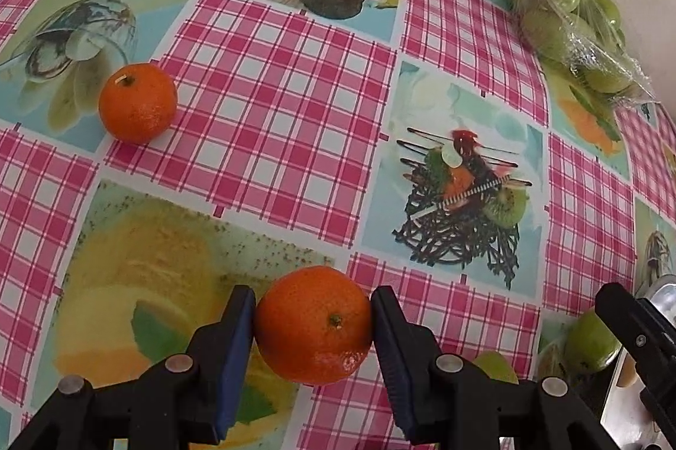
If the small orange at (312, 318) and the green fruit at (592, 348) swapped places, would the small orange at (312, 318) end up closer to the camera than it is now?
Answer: no
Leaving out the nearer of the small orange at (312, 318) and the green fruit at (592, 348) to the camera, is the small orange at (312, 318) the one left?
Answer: no
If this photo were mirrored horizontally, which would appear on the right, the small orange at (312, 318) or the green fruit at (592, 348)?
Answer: the small orange
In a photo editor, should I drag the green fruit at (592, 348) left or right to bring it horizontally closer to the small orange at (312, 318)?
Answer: left
